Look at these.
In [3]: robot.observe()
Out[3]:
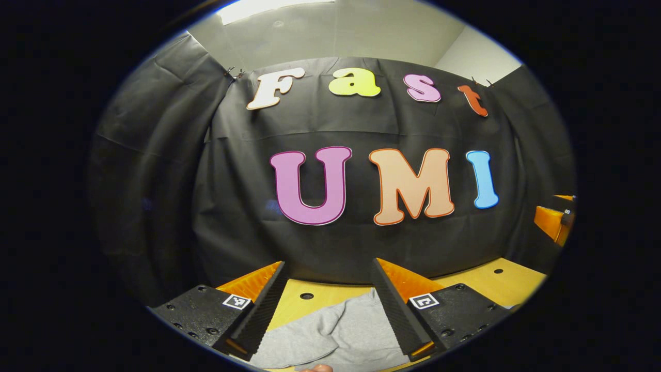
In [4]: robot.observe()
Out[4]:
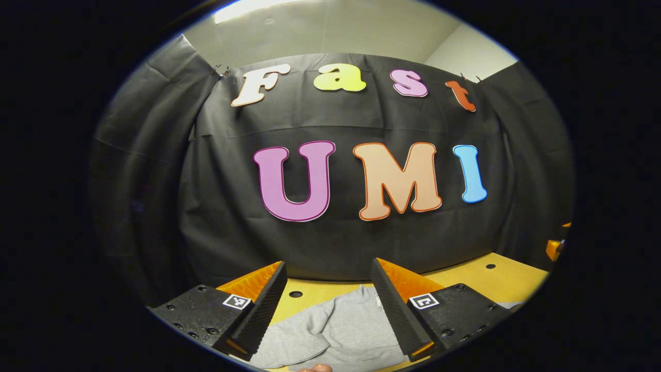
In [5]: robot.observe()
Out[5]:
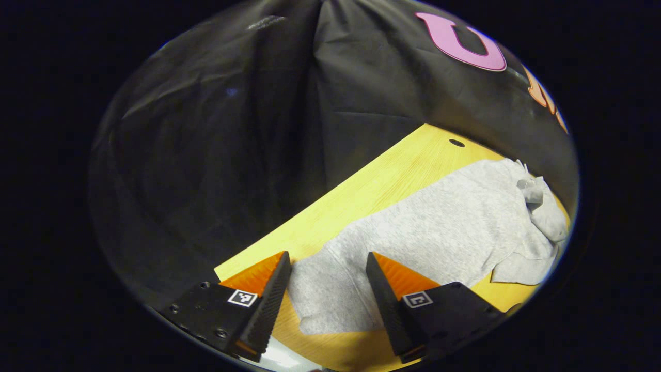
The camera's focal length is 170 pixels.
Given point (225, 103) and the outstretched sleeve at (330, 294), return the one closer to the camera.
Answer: outstretched sleeve at (330, 294)
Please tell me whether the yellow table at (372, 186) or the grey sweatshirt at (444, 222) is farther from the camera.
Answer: yellow table
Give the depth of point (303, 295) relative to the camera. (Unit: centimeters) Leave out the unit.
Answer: 10.8
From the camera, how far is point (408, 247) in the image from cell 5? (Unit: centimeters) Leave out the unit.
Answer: 14.4
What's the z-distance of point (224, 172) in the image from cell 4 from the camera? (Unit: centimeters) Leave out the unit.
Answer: 56.0
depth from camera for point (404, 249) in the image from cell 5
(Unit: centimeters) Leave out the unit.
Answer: 14.2
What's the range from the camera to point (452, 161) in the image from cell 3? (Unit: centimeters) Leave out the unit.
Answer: 52.1
